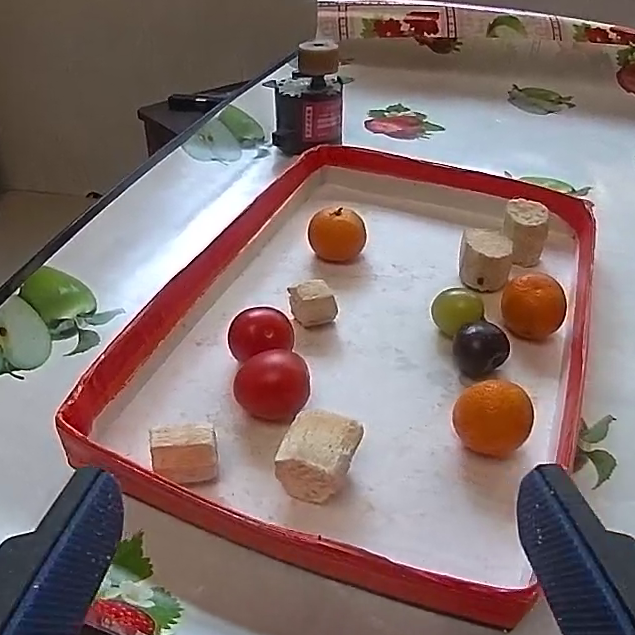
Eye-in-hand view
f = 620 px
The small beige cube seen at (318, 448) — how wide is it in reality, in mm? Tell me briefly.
Probably around 28 mm.
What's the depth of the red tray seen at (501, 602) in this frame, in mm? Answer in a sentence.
That's 181 mm.
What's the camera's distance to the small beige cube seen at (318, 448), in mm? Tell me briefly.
Depth: 231 mm.
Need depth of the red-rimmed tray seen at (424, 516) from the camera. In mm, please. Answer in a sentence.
I'd estimate 237 mm.
